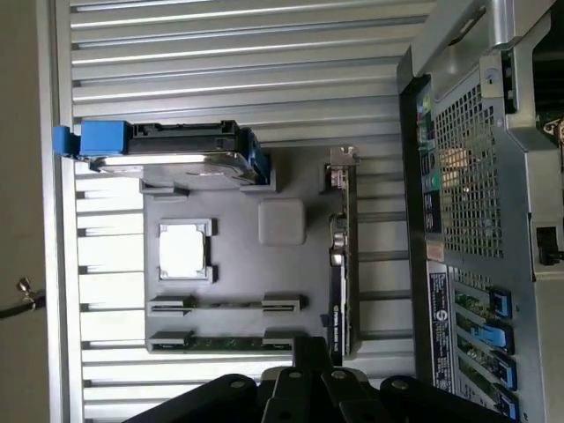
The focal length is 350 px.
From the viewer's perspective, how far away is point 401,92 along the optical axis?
1.094ft

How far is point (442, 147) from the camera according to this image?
283 millimetres

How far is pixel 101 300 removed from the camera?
1.198 feet

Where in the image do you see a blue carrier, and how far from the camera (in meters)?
[168, 150], 0.206 meters

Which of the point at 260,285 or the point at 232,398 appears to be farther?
the point at 260,285

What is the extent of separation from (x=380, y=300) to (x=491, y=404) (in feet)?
0.398

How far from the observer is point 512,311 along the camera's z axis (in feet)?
0.642

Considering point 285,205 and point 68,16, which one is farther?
point 68,16

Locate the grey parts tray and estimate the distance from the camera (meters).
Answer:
(282, 282), 0.348 meters

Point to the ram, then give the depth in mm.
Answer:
[226, 340], 343 mm

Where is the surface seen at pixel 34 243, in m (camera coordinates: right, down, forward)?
(-0.915, 0.104, 1.273)

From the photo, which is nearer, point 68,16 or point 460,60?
point 460,60

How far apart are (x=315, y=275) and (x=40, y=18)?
1.344 ft

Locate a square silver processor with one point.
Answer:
(186, 249)

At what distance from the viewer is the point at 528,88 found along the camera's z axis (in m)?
0.194

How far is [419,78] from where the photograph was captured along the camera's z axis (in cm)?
29.9

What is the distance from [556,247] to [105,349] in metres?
0.398

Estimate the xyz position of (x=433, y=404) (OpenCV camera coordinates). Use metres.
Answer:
(0.040, 0.050, 0.091)

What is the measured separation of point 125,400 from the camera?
0.361 m

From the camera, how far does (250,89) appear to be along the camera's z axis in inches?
14.26

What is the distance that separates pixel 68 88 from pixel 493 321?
17.63 inches
